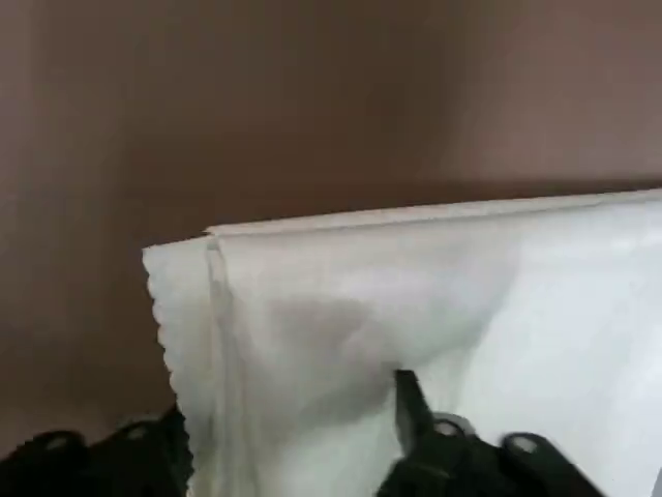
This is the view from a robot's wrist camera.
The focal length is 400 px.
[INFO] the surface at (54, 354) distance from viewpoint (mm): 119
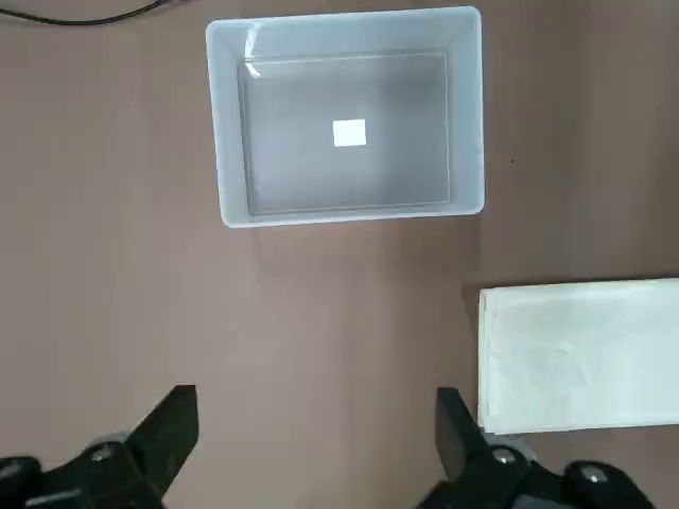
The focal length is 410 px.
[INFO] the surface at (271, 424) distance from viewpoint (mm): 640
